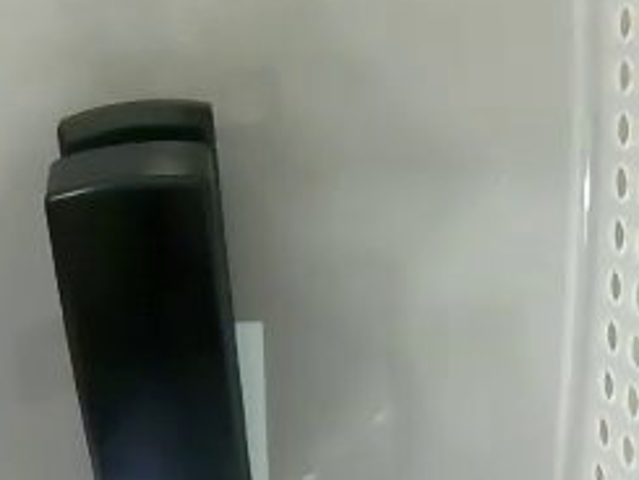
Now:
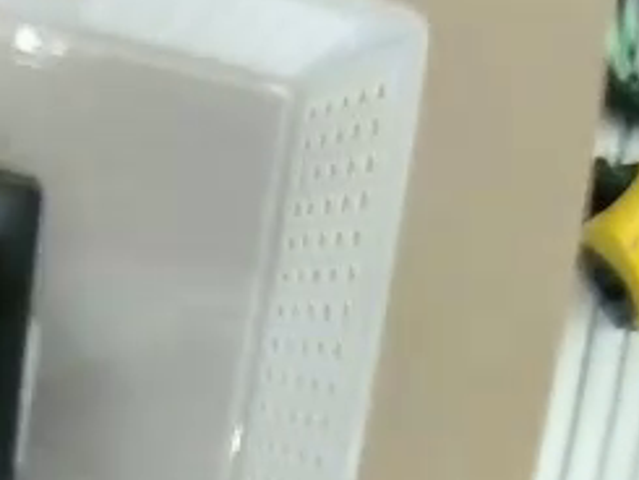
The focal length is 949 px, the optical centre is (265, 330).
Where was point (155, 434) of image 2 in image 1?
[458, 432]
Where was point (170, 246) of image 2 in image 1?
[442, 158]
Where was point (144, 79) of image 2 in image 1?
out of view
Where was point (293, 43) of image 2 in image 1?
out of view
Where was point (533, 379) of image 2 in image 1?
out of view
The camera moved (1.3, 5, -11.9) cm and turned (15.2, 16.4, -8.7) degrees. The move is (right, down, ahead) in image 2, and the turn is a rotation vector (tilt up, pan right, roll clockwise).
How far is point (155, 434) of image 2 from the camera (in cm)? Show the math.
Match in image 1: (458, 432)
Lens distortion: small
Without the rotation = (458, 432) rotated by (-15.2, -16.4, 8.7) degrees = (148, 707)
Disparity in y = 707 - 434 = 273 px
Pixels from centre = 707 - 330 = 377 px
Depth = (focal length × move down - pixels from centre × move ahead) / disparity = (949 × 5 - 377 × (-11.9)) / 273 = (4745 - (-4486.3)) / 273 = 9231.3 / 273 = 33.8 cm
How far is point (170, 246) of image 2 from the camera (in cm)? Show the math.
Match in image 1: (442, 158)
Lens distortion: small
Without the rotation = (442, 158) rotated by (-15.2, -16.4, 8.7) degrees = (171, 421)
Disparity in y = 421 - 246 = 175 px
Pixels from centre = 421 - 330 = 91 px
Depth = (focal length × move down - pixels from centre × move ahead) / disparity = (949 × 5 - 91 × (-11.9)) / 175 = (4745 - (-1082.9)) / 175 = 5827.9 / 175 = 33.3 cm
